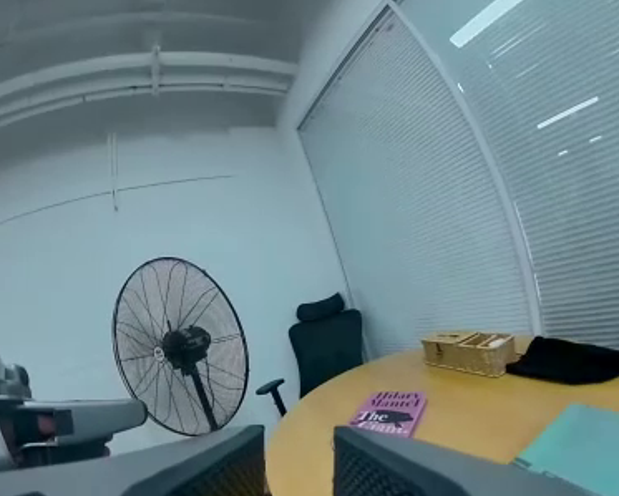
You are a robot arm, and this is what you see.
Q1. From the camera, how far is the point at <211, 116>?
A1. 1.89 meters

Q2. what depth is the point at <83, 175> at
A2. 1.35 meters

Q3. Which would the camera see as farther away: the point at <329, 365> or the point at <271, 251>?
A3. The point at <271, 251>

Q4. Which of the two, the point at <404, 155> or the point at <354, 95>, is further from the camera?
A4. The point at <354, 95>

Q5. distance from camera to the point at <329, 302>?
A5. 1.61 meters

